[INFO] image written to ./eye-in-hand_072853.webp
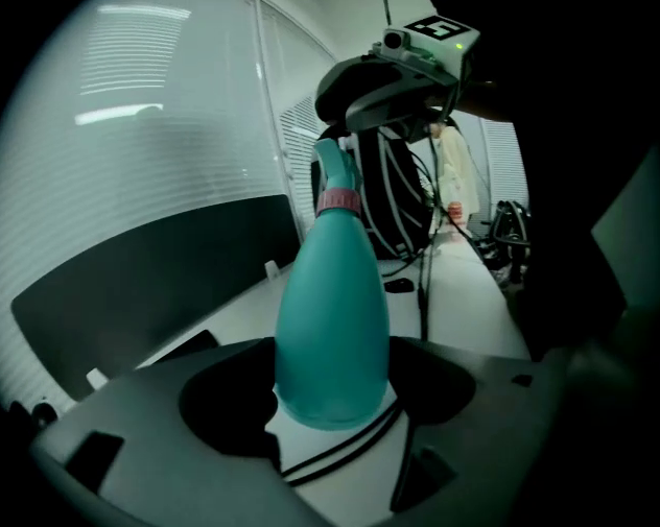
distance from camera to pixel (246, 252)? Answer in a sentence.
It's 16.1 inches away.
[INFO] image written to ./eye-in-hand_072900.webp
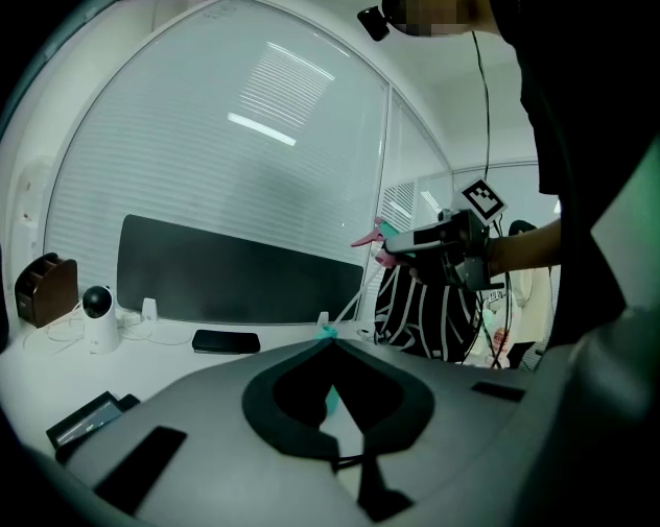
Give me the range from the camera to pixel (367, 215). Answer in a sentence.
Pixel (367, 215) sits about 27.7 inches away.
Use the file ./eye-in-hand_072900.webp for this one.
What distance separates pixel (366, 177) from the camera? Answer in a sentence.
I'd estimate 26.6 inches.
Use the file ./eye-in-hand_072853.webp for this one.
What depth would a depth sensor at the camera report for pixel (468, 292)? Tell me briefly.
About 9.4 inches.
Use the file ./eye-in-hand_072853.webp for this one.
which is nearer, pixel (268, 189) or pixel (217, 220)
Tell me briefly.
Pixel (217, 220).
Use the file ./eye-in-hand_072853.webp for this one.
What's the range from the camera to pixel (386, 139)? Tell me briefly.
Maybe 11.9 inches.
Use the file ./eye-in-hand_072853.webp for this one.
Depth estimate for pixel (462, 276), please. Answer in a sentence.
That's 11.4 inches.
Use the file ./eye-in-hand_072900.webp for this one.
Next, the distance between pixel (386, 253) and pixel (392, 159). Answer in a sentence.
That's roughly 33.6 inches.
